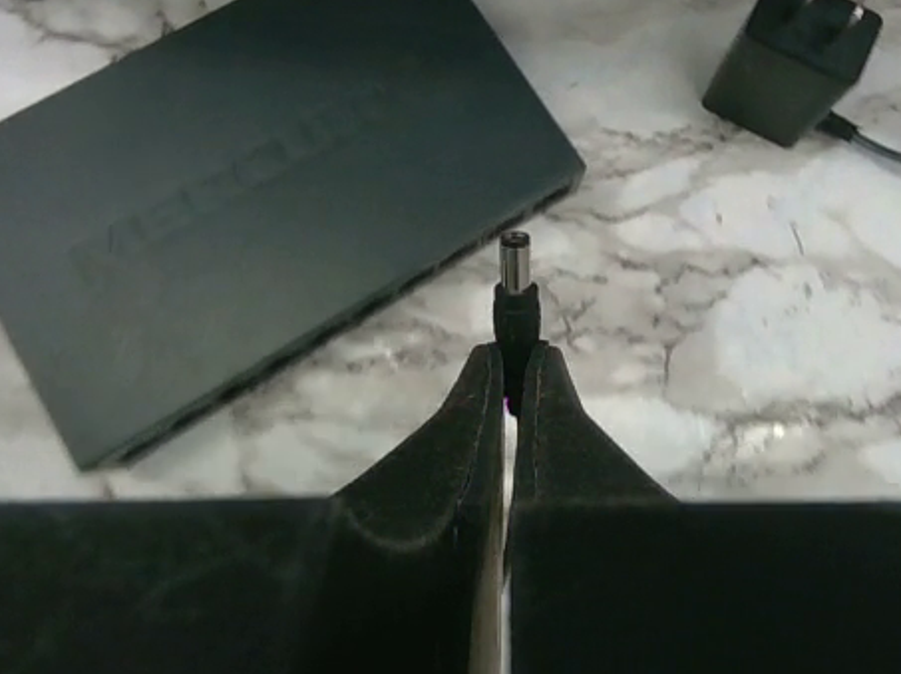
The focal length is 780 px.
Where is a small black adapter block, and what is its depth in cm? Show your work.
Position in the image: (802, 46)
Opposite edges: (738, 34), (846, 88)
Apparent size = √((846 - 738)² + (88 - 34)²) = 121 px
Physical size ≈ 3.4 cm
Depth = focal length · physical size / apparent size = 780 · 3.4 / 121 = 21.9 cm
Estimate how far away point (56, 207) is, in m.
0.213
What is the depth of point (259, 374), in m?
0.231
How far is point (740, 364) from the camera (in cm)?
24.2
